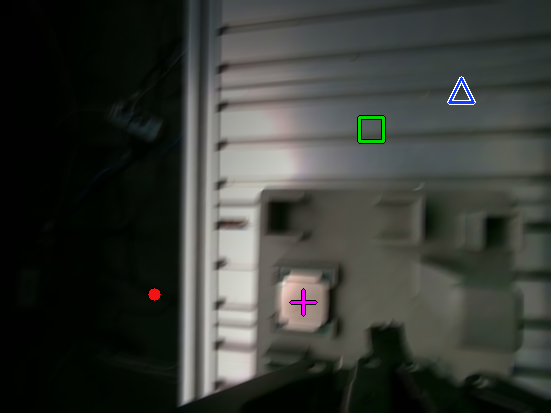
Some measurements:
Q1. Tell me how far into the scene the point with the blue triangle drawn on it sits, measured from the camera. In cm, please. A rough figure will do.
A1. about 28 centimetres

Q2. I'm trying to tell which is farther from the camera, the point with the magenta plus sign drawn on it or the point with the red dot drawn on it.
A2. the point with the red dot drawn on it

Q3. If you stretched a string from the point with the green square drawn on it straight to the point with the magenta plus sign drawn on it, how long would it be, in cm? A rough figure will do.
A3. about 16 centimetres

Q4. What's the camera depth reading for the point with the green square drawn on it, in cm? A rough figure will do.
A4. about 30 centimetres

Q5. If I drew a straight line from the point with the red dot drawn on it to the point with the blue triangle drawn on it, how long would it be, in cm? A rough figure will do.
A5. about 112 centimetres

